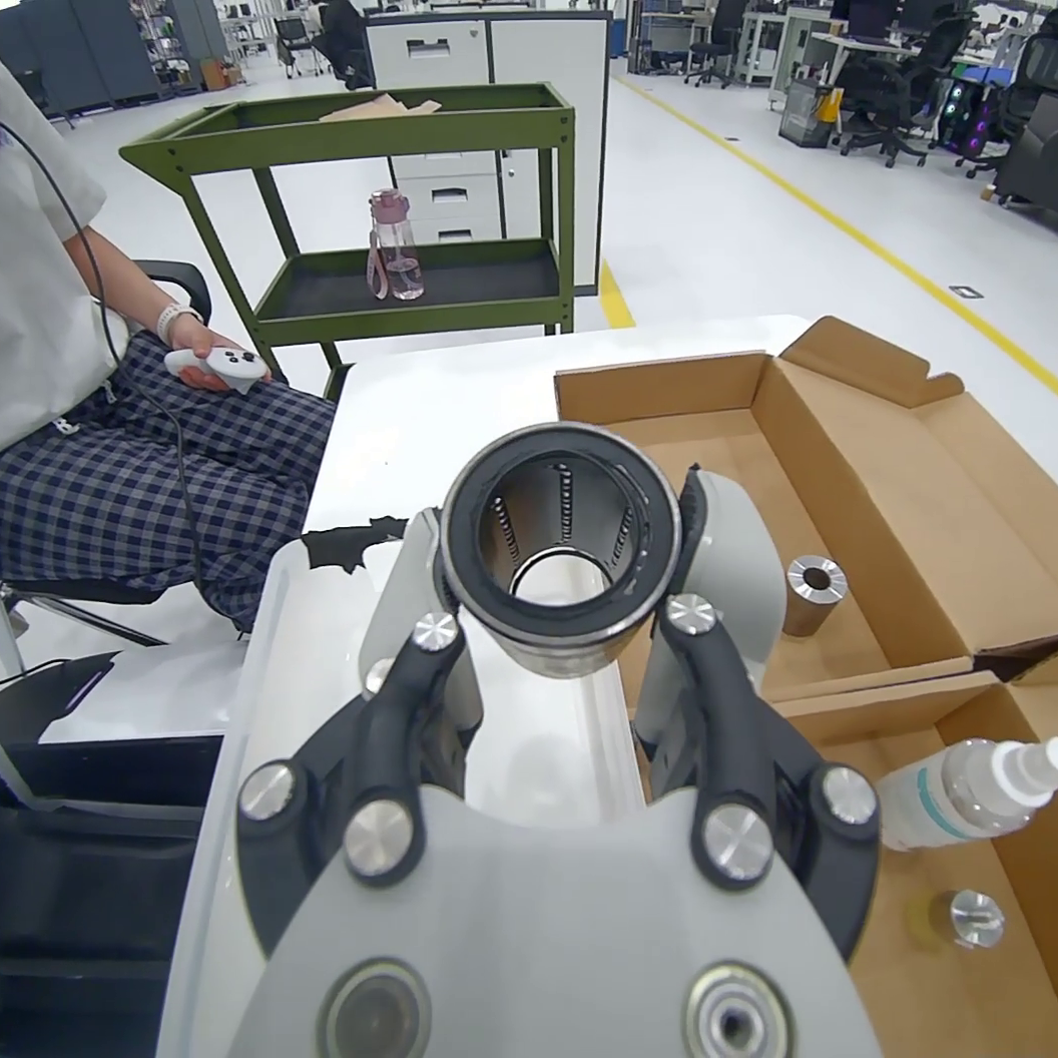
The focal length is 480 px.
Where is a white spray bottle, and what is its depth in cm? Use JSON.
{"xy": [967, 797], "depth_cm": 18.8}
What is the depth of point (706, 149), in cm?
349.0
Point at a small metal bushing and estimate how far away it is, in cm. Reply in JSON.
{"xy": [816, 596], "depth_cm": 30.6}
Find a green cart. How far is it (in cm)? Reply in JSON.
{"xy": [410, 321], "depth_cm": 97.1}
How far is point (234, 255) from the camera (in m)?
2.241
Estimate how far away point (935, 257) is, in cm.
226.4
